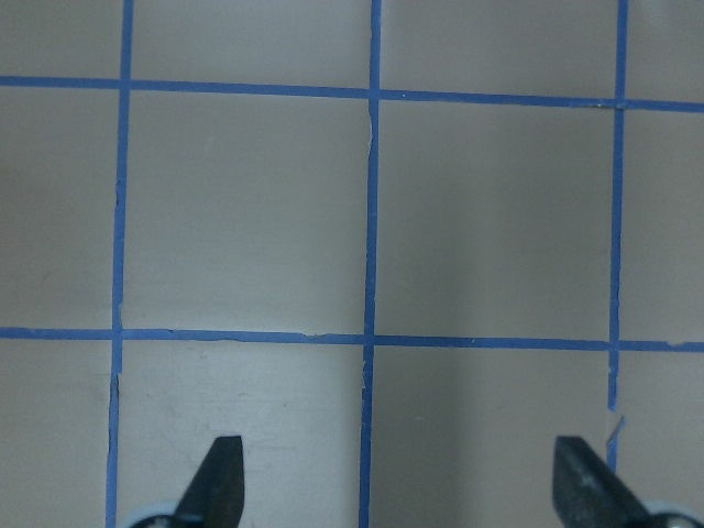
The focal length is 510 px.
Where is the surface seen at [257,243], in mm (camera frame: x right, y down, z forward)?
(-93, -22, 492)

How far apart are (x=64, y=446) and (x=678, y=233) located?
63.0cm

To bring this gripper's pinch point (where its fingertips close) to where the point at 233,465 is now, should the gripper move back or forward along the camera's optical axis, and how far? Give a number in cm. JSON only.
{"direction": "back", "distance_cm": 2.5}

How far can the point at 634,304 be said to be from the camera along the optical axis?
0.50 m

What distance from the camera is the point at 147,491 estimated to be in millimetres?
485

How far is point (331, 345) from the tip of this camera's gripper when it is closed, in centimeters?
33.5

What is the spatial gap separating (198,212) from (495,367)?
0.32 meters

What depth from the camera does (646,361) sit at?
0.50 metres

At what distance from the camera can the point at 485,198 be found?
0.50m

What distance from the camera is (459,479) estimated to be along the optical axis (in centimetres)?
49.4

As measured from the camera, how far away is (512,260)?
499mm

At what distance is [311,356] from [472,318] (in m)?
0.16

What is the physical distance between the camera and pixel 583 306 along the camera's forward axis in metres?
0.50

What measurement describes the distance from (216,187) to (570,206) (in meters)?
0.35

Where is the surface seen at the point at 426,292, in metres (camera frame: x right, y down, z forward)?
(0.069, 0.025, 0.496)

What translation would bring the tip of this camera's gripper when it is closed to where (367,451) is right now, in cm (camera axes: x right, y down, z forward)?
(0.0, 12.1, 33.2)

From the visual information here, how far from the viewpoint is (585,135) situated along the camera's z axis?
1.651 feet

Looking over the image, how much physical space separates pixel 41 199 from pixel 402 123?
1.159 feet

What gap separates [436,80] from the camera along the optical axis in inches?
19.66

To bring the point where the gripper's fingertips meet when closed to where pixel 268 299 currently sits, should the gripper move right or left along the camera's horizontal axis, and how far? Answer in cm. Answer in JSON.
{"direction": "left", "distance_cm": 9.5}

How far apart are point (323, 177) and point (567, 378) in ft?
1.01

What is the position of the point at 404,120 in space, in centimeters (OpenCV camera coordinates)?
(4.8, -14.2, 49.8)
